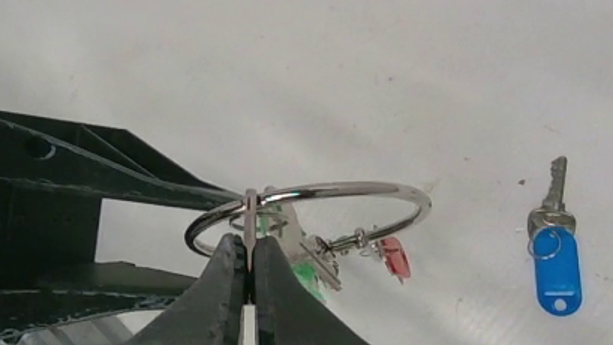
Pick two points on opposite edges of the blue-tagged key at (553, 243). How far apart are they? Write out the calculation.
Actual size ≈ 7.3 cm
Edge pixels: (549, 187), (559, 316)
Size in the image = √((559 - 549)² + (316 - 187)²) = 129 px
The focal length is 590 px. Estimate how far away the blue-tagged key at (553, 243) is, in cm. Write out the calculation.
Distance from the camera = focal length × actual size / size in the image = 590 × 7.3 / 129 = 33.4 cm
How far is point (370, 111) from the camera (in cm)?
39.9
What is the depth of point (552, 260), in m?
0.321
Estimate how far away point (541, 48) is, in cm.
36.3
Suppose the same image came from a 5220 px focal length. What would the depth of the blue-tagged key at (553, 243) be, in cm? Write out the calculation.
Distance from the camera = focal length × actual size / size in the image = 5220 × 7.3 / 129 = 295.4 cm
